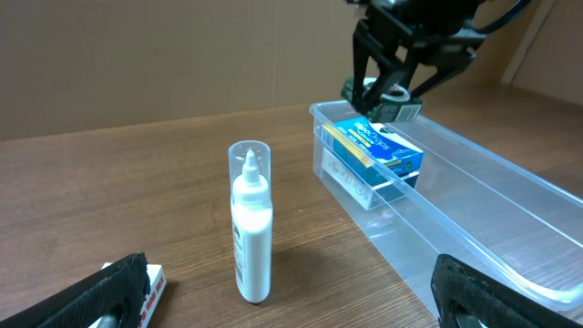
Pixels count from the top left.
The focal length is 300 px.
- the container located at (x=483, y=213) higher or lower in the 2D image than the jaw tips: higher
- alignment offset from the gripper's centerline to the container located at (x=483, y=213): right 0.215 m, then down 0.121 m
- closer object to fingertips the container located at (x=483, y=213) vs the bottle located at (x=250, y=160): bottle
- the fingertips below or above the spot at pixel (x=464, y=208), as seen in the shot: below
